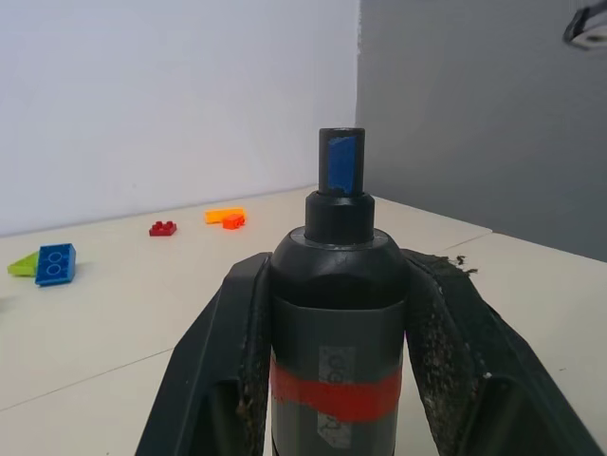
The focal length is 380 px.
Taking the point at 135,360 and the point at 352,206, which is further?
the point at 135,360

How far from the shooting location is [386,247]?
0.272ft

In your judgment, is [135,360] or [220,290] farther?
[135,360]

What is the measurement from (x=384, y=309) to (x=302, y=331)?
1.8 cm

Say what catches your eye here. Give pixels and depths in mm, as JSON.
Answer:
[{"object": "electric screwdriver", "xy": [340, 314], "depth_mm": 77}]

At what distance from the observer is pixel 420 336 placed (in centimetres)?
7.9

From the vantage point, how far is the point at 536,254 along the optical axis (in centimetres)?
51.0

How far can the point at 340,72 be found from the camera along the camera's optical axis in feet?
2.737

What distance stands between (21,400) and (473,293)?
0.305m

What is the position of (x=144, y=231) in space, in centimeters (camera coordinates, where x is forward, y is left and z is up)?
(56.9, 24.4, -0.1)

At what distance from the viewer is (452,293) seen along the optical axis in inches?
2.75

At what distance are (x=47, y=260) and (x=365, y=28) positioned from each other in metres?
0.750

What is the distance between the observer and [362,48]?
828mm

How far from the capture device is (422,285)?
0.252 ft

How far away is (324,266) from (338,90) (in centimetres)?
83.4

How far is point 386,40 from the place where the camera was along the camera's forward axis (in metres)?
0.776

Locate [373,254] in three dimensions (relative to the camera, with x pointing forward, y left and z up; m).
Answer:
(0.080, -0.015, -0.005)

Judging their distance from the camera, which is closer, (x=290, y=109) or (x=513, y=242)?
(x=513, y=242)
